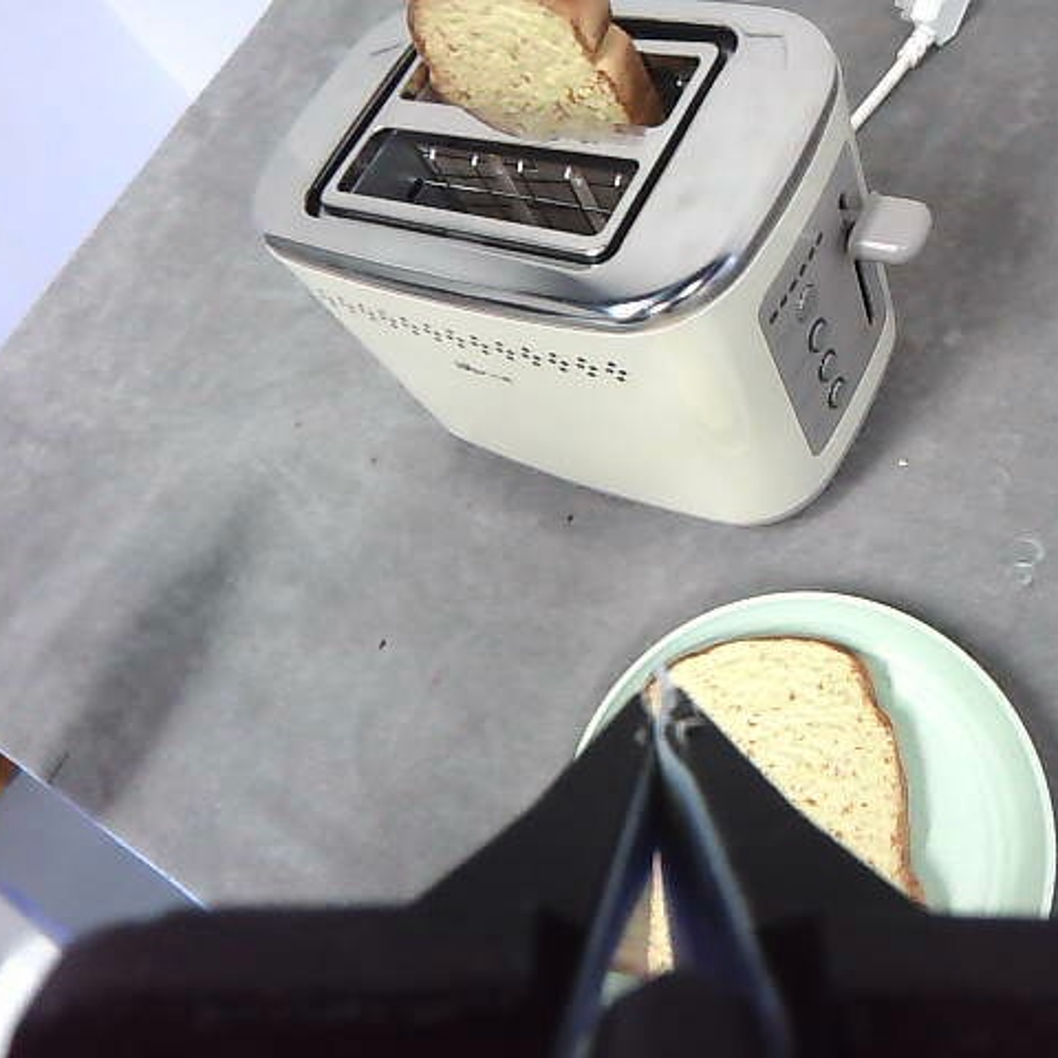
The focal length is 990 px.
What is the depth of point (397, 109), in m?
0.44
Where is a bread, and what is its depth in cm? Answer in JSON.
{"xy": [799, 739], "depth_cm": 40.9}
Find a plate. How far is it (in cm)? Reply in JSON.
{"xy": [975, 772], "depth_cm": 40.1}
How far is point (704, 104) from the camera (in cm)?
37.1
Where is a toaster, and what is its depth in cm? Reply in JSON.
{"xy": [602, 289], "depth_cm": 34.5}
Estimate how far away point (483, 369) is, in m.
0.43
